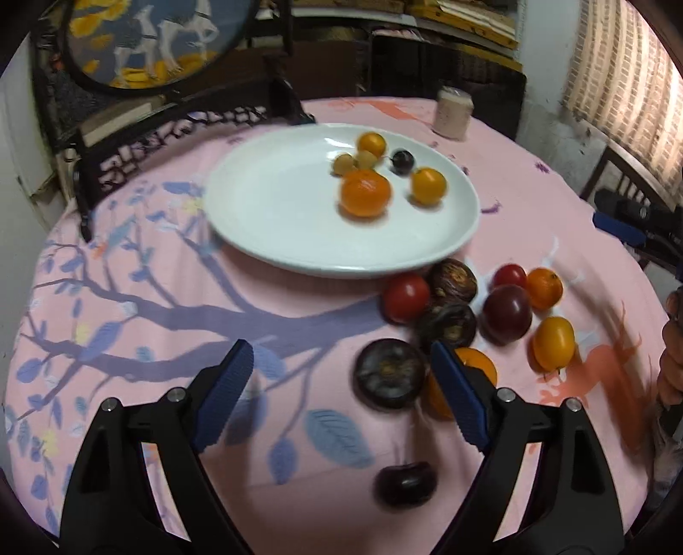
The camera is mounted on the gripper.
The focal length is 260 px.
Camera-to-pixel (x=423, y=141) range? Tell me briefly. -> The camera is separated from pixel (x=423, y=141) by 0.370m.
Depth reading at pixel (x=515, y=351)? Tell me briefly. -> Seen from the camera, pixel (x=515, y=351) lies at a depth of 0.154m.
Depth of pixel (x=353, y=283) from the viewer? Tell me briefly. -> From the viewpoint of this photo, pixel (x=353, y=283) is 0.189m away.
